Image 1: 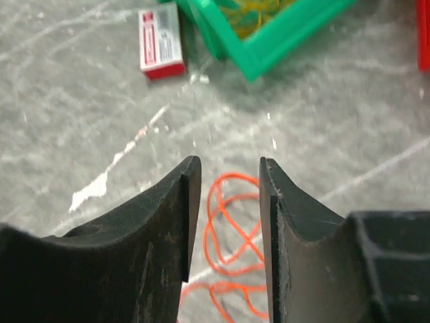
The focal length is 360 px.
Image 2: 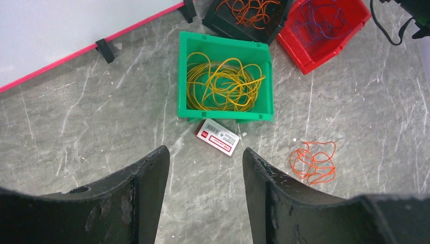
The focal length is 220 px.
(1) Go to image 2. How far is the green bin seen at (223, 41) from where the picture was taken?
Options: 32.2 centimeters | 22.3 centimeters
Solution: 32.2 centimeters
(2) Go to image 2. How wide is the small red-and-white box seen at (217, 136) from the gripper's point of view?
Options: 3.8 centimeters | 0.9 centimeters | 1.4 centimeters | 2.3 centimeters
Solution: 3.8 centimeters
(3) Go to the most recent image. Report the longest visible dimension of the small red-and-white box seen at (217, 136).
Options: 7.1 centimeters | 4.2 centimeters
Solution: 7.1 centimeters
